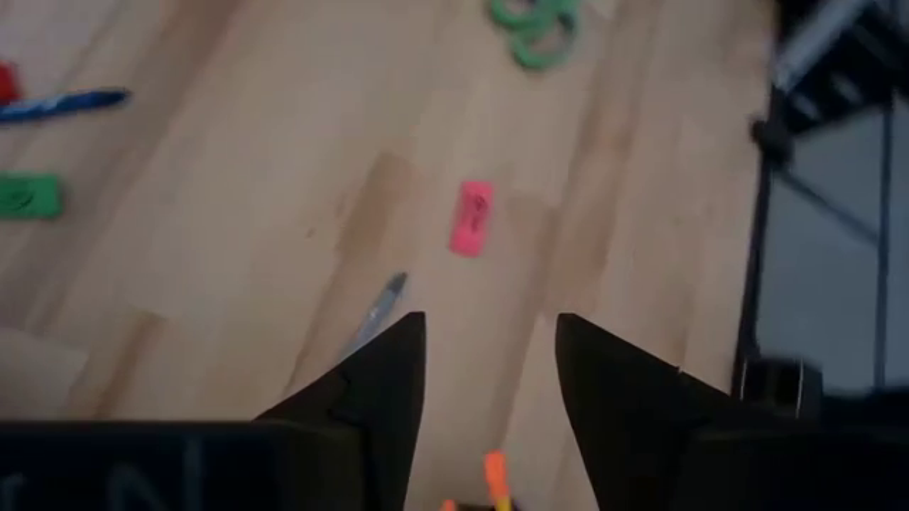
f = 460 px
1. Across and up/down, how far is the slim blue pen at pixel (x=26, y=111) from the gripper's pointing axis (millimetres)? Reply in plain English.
In the gripper's own frame, pointing the fingers straight at the slim blue pen at pixel (x=26, y=111) calls for a shift of 223 millimetres to the left and 47 millimetres up.
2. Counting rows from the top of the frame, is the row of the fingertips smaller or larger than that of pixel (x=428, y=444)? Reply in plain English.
The row number is smaller for the fingertips.
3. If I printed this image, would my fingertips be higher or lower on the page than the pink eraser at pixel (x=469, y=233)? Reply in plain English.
The fingertips are lower in the image.
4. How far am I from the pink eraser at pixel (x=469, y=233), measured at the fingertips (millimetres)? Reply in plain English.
Right now, the pink eraser at pixel (x=469, y=233) is 203 millimetres from the gripper tips.
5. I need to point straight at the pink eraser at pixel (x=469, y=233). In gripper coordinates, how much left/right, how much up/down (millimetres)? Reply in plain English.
The in-plane displacement from the gripper axis to the pink eraser at pixel (x=469, y=233) amounts to 3 millimetres to the left and 33 millimetres down.
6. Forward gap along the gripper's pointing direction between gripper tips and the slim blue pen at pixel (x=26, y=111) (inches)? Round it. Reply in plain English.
Depth-wise, along the approach, the slim blue pen at pixel (x=26, y=111) lies in front of the fingers by 5 inches.
